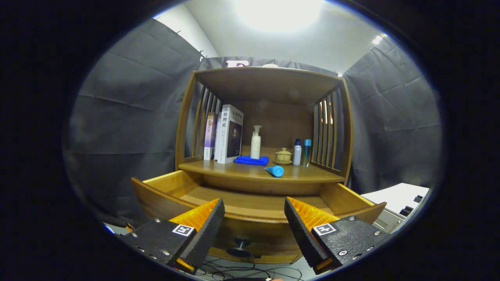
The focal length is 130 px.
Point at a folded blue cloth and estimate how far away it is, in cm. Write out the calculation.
Location: (252, 160)
Edge pixels: (234, 160), (268, 161)
Size in pixels = sqrt((268 - 234)^2 + (161 - 160)^2) = 34 px
Actual size: about 15.0 cm
Depth = focal length * actual size / size in pixels = 130 * 15.0 / 34 = 57.4 cm
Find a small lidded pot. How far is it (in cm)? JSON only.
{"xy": [283, 156], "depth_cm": 56.2}
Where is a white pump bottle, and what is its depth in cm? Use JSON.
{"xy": [256, 142], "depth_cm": 59.6}
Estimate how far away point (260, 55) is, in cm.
171.6
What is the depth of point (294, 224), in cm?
9.3
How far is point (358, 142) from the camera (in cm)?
91.6
